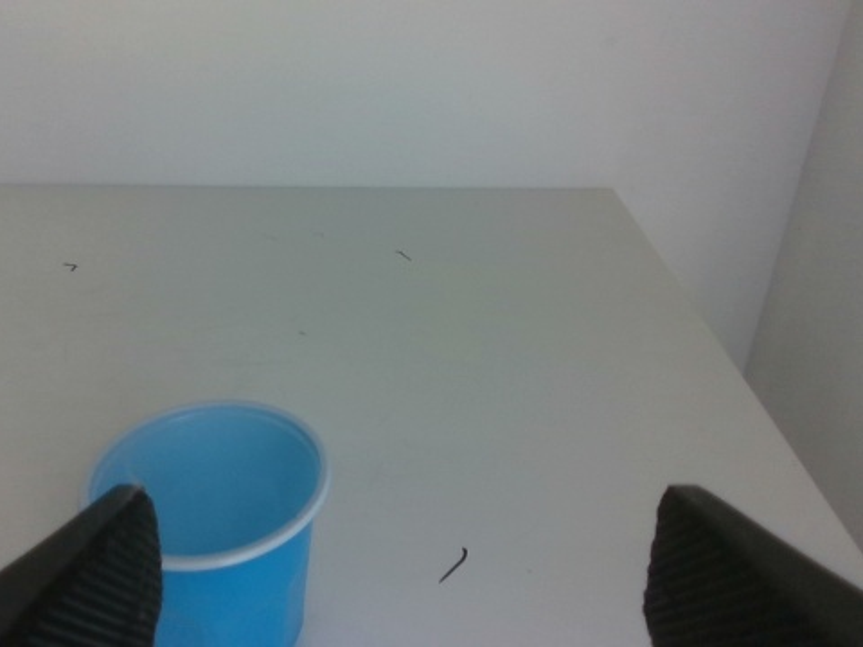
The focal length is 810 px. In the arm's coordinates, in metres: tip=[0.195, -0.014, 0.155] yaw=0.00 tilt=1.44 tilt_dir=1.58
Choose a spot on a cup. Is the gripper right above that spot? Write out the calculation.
Cup: at (220, 495)
Going straight down, the gripper lands: below the image
Error right in the image ~ -0.060 m
Error up in the image ~ 0.130 m
Image right, in the arm's axes = (cos(yaw), sin(yaw)) = (cos(0.00), sin(0.00)) = (1.000, 0.000)
Image up, in the arm's axes = (-sin(yaw), cos(yaw)) = (0.000, 1.000)
Move = error right * image right + error up * image up = -0.060 * (1.000, 0.000) + 0.130 * (0.000, 1.000) = (-0.060, 0.130) m
Goal = tip + move = (0.195, -0.014) + (-0.060, 0.130) = (0.135, 0.116) m
Length of the move = sqrt((-0.060)**2 + 0.130**2) = 0.143 m
Lined up (within 0.02 m)? 0.143 >= 0.02, so no
